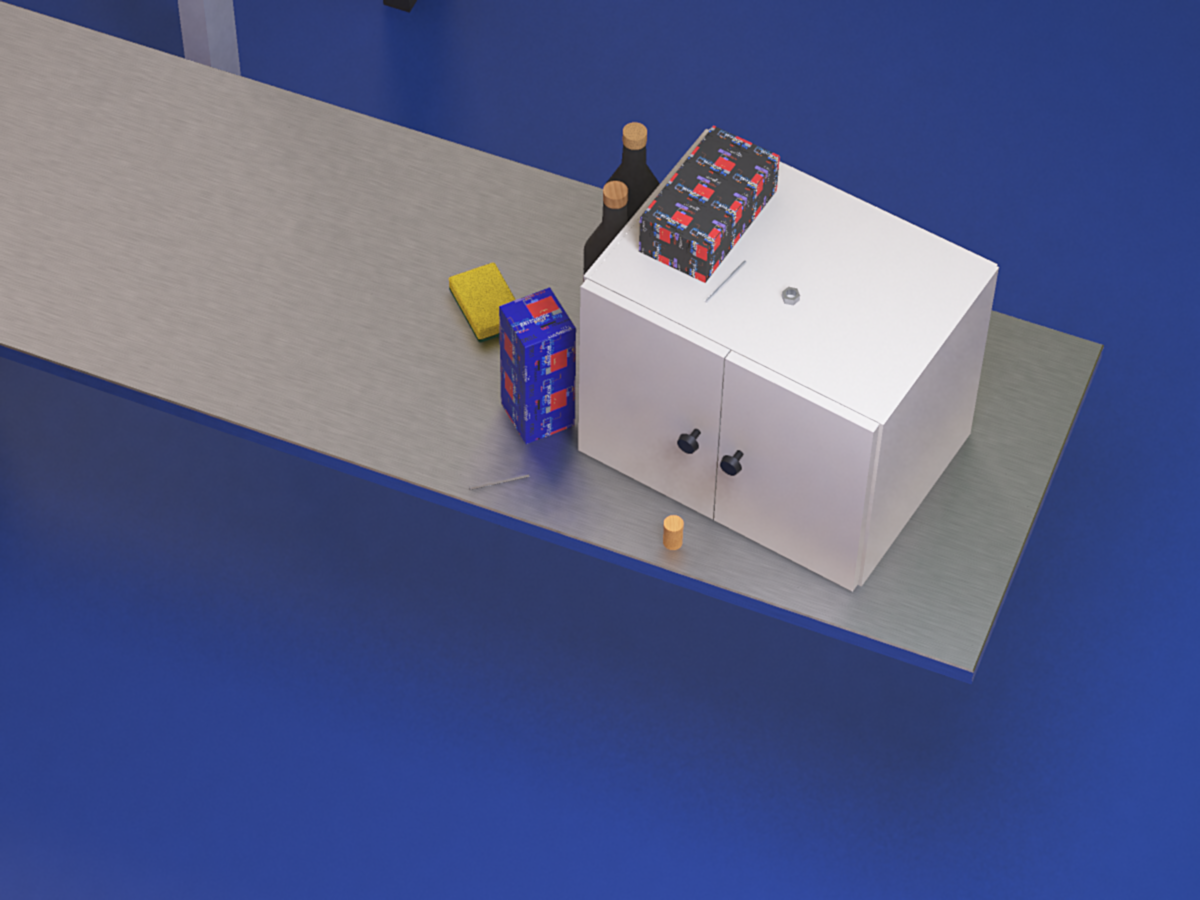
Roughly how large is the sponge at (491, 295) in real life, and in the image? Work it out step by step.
Real span ≈ 7.0 cm
Endpoints: (463, 312), (508, 287)
Apparent span = √((508 - 463)² + (312 - 287)²) = 51 px
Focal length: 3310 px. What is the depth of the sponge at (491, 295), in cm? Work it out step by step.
Distance = focal length · real span / apparent span = 3310 · 7.0 / 51 = 454.3 cm
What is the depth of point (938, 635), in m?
4.016
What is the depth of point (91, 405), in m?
5.100
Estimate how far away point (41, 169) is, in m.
4.447
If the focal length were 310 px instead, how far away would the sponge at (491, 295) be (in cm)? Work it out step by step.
Distance = focal length · real span / apparent span = 310 · 7.0 / 51 = 42.5 cm
